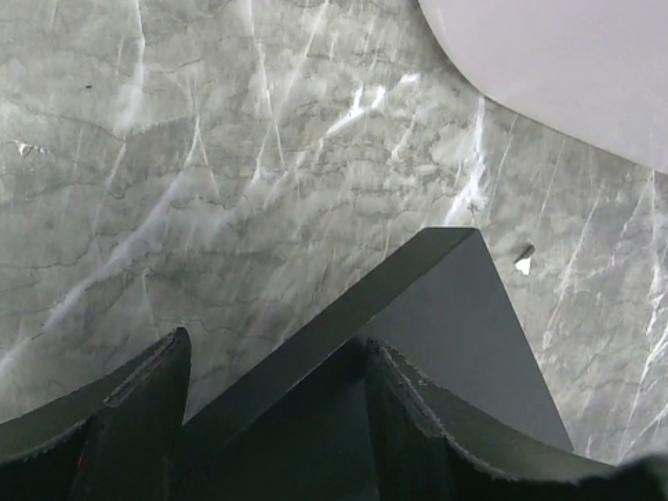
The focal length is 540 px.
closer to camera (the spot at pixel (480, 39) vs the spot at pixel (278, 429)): The spot at pixel (278, 429).
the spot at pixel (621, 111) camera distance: 22.4 cm.
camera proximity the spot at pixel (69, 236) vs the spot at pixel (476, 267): The spot at pixel (69, 236).
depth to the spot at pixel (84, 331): 13.6 cm.
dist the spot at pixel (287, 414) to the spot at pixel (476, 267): 8.2 cm.
